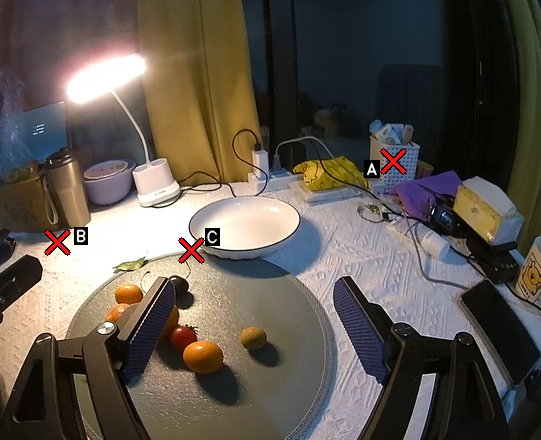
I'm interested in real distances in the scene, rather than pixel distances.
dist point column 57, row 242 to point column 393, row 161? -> roughly 74.2 cm
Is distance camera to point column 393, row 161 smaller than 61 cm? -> yes
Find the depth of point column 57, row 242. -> roughly 35.4 cm
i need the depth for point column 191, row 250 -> roughly 36.1 cm
